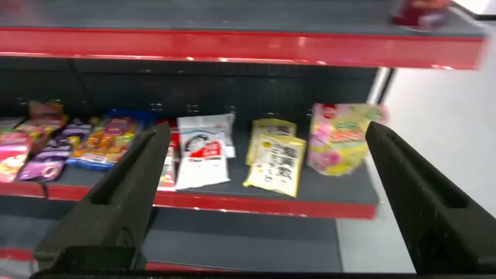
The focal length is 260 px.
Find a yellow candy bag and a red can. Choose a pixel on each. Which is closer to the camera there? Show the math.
Yellow candy bag: pixel (276, 167), depth ~ 69.3 cm
Red can: pixel (417, 14), depth ~ 33.2 cm
Depths: 33.2 < 69.3
Closer: red can
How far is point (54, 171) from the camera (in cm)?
70.3
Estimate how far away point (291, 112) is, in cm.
84.0
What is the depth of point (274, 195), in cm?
65.5
